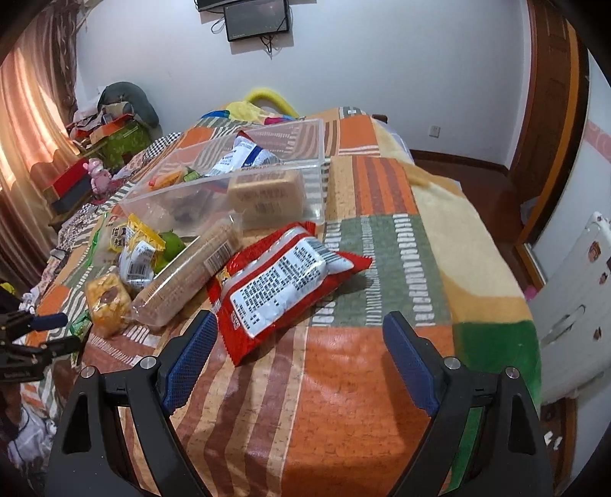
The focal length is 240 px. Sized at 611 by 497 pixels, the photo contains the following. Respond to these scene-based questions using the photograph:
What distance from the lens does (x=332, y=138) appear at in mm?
577

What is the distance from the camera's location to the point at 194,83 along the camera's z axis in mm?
1209

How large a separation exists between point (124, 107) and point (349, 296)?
6.353 feet

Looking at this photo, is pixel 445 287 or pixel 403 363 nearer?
pixel 403 363

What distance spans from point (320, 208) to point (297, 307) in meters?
0.111

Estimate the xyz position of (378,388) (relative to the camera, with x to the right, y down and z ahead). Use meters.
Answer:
(0.047, 0.078, 0.116)

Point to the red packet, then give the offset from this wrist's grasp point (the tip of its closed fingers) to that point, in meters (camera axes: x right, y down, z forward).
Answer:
(282,283), offset (-0.011, -0.018, 0.023)

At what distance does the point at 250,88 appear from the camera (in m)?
1.265

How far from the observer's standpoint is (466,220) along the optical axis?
0.220 metres

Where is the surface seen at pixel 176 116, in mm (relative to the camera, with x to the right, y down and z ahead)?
(-923, -1038, 1386)

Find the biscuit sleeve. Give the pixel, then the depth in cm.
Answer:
[191, 268], 17.8 cm

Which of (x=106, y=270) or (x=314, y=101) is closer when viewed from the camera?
(x=106, y=270)

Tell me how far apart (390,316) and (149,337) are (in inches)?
7.43

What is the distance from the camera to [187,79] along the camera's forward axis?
1.174 meters

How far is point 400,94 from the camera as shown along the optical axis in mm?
1208

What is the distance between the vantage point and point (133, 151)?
1.274 metres

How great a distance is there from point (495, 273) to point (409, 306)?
0.112 meters

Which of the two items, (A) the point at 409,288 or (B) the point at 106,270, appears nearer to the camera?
(A) the point at 409,288

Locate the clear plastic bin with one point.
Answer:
[317, 153]

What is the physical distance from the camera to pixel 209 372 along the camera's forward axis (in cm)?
13.9
